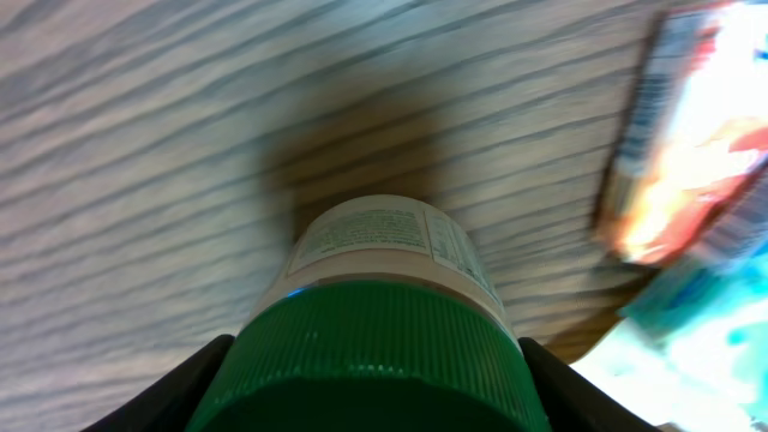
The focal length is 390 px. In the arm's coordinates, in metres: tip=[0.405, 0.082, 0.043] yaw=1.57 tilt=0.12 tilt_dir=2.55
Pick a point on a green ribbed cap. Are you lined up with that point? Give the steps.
Green ribbed cap: pixel (369, 354)
Where the gripper would land: (372, 268)
Gap right in the image ≈ -0.004 m
Gap up in the image ≈ 0.024 m, ignoring height (the point only appears below the landing spot because of the viewpoint)
Image right, in the arm's axes = (cos(yaw), sin(yaw)) = (cos(1.57), sin(1.57)) = (0.001, 1.000)
Image up, in the arm's axes = (-sin(yaw), cos(yaw)) = (-1.000, 0.001)
Move = gap right × image right + gap up × image up = -0.004 × (0.001, 1.000) + 0.024 × (-1.000, 0.001) = (-0.024, -0.004) m
Target = tip + move = (0.405, 0.082) + (-0.024, -0.004) = (0.381, 0.078) m
Length of the move = √((-0.024)² + (-0.004)²) = 0.024 m
Lined up (within 0.02 m)? 0.024 ≥ 0.02, so no
